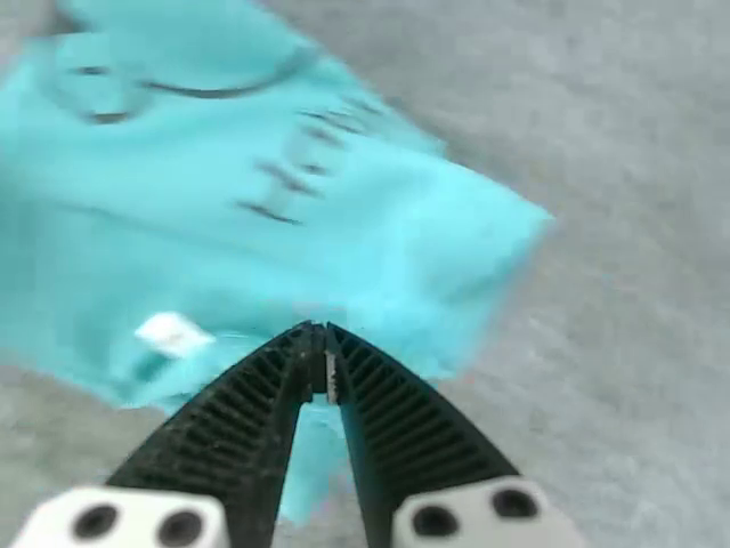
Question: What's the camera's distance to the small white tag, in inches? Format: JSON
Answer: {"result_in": 7.8}

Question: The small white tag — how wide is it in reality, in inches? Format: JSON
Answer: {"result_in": 0.8}

